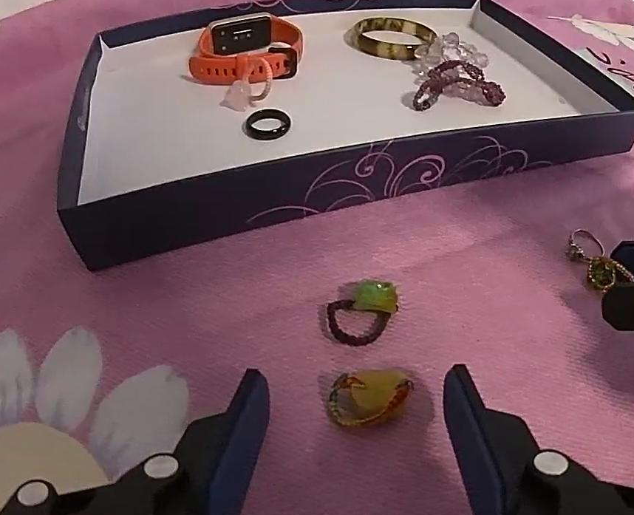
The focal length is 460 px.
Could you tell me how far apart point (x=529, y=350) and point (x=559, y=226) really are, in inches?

Approx. 2.8 in.

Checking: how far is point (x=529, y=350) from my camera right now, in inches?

Approx. 5.5 in.

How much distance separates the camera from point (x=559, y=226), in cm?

Approx. 18.1 cm.

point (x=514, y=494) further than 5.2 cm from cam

Yes.

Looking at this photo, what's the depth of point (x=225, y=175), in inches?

Approx. 6.0 in.

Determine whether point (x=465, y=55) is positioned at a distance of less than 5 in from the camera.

No.

